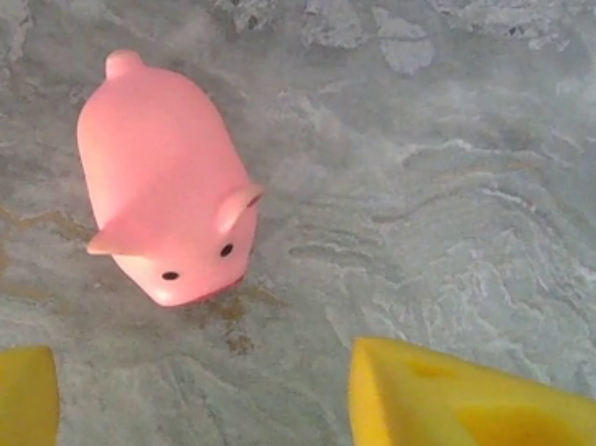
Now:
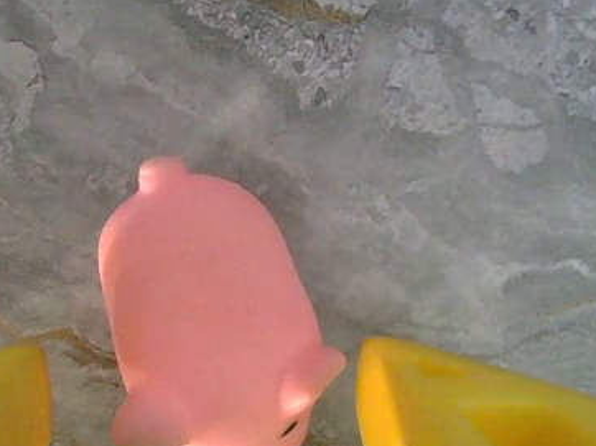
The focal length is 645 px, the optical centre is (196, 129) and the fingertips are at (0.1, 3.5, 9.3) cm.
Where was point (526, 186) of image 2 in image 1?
[418, 84]
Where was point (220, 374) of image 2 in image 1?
[171, 204]
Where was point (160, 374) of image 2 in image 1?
[124, 206]
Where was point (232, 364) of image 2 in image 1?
[181, 200]
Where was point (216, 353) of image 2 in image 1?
[167, 188]
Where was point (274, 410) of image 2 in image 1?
[212, 229]
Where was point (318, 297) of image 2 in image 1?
[255, 175]
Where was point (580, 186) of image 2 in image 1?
[461, 82]
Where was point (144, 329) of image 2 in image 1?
[112, 177]
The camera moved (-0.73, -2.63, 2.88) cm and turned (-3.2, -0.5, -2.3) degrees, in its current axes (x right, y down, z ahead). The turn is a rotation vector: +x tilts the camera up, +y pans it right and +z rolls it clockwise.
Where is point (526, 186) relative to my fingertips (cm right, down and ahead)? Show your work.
Match in image 1: (418, 84)
Lens distortion: small
With the camera's turn undone = (418, 84) rotated by (3.2, 0.5, 2.3) degrees = (428, 57)
Disparity in y = 57 - 186 = -129 px
Pixels from centre = 57 - 129 = -72 px
Depth = (focal length * move down - pixels from centre * move ahead) / disparity = (645 * (-2.63) - (-72) * 2.88) / (-129) = (-1696.35 - (-207.36)) / (-129) = -1488.99 / (-129) = 11.5 cm
Right of the camera = (x - centre x) * depth / focal length = (526 - 196) * 11.5 / 645 = 5.9 cm
Down from the camera = (y - centre y) * depth / focal length = (186 - 129) * 11.5 / 645 = 1.0 cm
Offset = (right, down, depth) - fingertips = (5.9, 1.0, 11.5) - (0.1, 3.5, 9.3) = (5.8, -2.5, 2.2) cm
Between the fingers? no
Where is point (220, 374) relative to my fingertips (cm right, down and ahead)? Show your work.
Match in image 1: (171, 204)
Lens distortion: small
With the camera's turn undone = (171, 204) rotated by (3.2, 0.5, 2.3) degrees = (174, 167)
Disparity in y = 167 - 374 = -207 px
Pixels from centre = 167 - 129 = 38 px
Depth = (focal length * move down - pixels from centre * move ahead) / disparity = (645 * (-2.63) - 38 * 2.88) / (-207) = (-1696.35 - 109.44) / (-207) = -1805.79 / (-207) = 8.7 cm
Right of the camera = (x - centre x) * depth / focal length = (220 - 196) * 8.7 / 645 = 0.3 cm
Down from the camera = (y - centre y) * depth / focal length = (374 - 129) * 8.7 / 645 = 3.3 cm
Offset = (right, down, depth) - fingertips = (0.3, 3.3, 8.7) - (0.1, 3.5, 9.3) = (0.2, -0.2, -0.6) cm
Between the fingers? yes
